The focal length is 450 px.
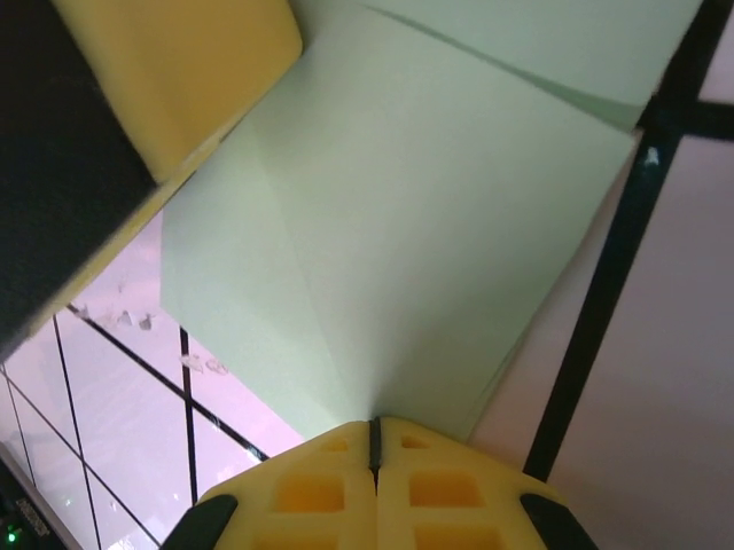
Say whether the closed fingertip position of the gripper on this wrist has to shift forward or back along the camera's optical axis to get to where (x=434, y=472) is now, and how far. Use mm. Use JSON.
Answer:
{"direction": "back", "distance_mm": 23}

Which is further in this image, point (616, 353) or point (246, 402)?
point (246, 402)

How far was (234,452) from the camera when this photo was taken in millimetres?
136

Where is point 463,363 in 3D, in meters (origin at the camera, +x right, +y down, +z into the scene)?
(0.017, 0.015, 0.078)

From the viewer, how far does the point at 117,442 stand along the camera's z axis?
19.6 centimetres

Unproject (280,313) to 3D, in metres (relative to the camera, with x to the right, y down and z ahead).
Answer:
(-0.020, 0.008, 0.104)

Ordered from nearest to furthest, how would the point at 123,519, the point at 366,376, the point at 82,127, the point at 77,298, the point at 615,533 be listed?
the point at 82,127
the point at 615,533
the point at 366,376
the point at 77,298
the point at 123,519

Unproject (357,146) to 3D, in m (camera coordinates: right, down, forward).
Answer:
(-0.002, -0.023, 0.079)

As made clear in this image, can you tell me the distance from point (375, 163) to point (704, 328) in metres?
0.05

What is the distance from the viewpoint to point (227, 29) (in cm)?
6.2

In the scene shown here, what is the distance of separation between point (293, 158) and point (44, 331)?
0.19m

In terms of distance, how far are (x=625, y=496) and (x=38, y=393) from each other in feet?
0.95

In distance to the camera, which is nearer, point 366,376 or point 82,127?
point 82,127

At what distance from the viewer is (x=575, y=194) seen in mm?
60

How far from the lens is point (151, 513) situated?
195 millimetres

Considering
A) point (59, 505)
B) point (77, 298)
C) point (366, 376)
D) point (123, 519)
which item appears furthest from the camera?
point (59, 505)

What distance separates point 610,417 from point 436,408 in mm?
30

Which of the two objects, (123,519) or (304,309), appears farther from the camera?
(123,519)

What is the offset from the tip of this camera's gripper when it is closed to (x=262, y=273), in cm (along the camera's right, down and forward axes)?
(-2.6, -3.6, 1.1)

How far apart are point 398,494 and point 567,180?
0.05m

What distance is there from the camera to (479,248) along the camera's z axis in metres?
0.07

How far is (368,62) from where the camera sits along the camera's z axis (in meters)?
0.07

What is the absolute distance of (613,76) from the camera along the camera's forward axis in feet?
0.18

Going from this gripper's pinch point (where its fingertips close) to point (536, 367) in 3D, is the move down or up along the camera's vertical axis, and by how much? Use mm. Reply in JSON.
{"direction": "up", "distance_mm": 21}

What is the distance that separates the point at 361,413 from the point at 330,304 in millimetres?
25

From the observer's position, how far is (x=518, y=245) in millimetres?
67

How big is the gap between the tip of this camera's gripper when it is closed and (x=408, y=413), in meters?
0.01
